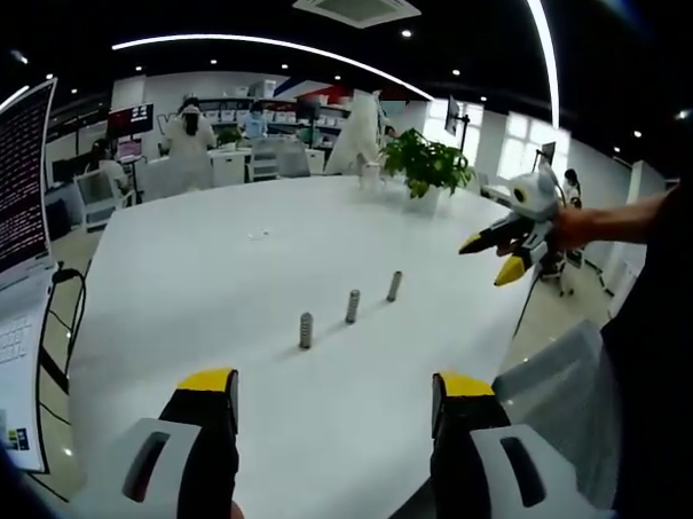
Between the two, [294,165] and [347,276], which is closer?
[347,276]

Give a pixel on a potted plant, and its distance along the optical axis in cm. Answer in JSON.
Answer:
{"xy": [426, 166], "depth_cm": 83.6}

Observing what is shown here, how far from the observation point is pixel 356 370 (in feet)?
0.94

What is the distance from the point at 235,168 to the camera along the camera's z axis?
2.60m

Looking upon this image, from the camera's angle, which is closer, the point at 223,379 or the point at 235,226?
the point at 223,379

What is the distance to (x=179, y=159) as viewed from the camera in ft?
3.35

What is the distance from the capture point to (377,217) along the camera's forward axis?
82.4 centimetres

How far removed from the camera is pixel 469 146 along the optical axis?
474.0cm

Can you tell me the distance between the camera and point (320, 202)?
90.0cm

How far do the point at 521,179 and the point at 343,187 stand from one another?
98.0 cm

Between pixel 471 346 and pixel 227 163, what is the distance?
3.02 m

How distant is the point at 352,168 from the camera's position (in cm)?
161.1

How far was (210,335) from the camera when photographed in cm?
29.5

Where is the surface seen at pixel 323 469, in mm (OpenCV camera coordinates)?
(-21, 203, 169)

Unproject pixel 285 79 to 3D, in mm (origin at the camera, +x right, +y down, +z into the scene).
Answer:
(-1447, -4420, 4609)

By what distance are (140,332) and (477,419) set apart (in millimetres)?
413

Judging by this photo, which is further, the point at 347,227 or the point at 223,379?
the point at 347,227

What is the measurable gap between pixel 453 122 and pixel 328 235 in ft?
6.67
